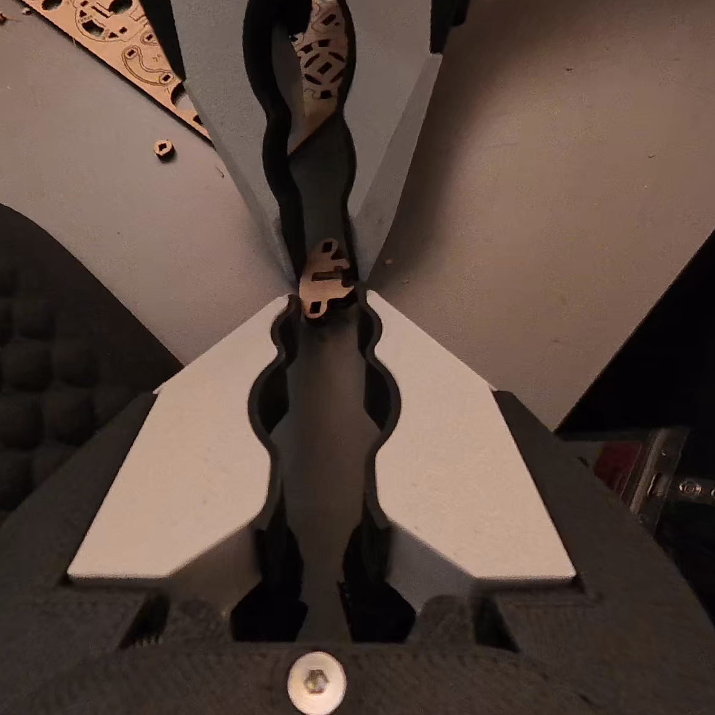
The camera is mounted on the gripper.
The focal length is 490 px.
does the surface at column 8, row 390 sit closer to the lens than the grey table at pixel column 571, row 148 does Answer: Yes
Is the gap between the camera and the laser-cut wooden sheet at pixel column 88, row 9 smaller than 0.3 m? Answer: Yes
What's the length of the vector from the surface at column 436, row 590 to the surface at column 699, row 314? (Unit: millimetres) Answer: ~301 mm
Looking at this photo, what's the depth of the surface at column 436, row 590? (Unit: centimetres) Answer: ~6.9 cm
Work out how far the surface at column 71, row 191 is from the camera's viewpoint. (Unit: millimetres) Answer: ~182 mm
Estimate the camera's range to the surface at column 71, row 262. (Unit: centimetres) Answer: ~16.0 cm
